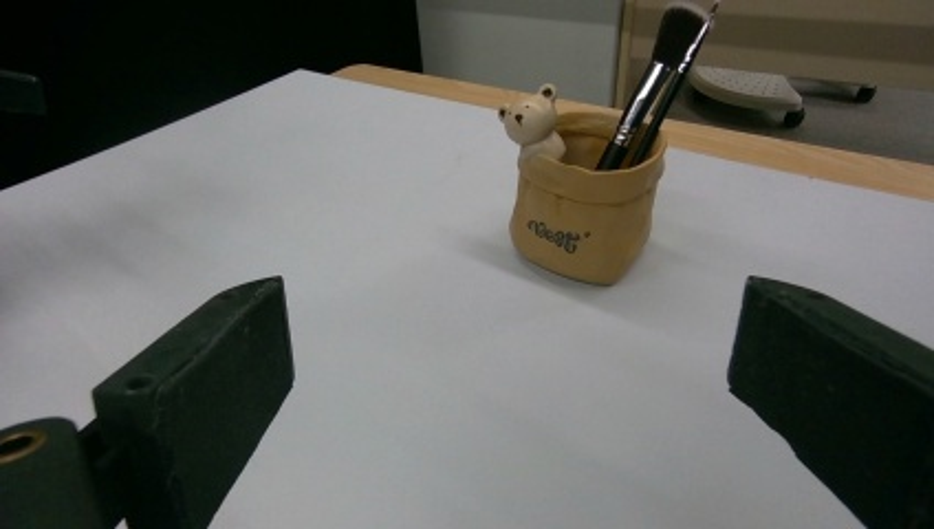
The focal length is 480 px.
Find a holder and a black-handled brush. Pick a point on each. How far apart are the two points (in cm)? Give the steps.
Holder: pixel (587, 208), depth ≈ 24.6 cm
Black-handled brush: pixel (650, 84), depth ≈ 25.5 cm
Offset across the image ≈ 7.6 cm
Depth offset = 25.5 - 24.6 = 0.9 cm
Straight-line distance = √(offset across the image² + depth offset²) = √(7.6² + 0.9²) = 7.7 cm
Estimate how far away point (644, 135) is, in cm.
26.1
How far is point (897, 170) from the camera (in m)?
0.372
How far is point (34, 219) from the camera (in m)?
0.406
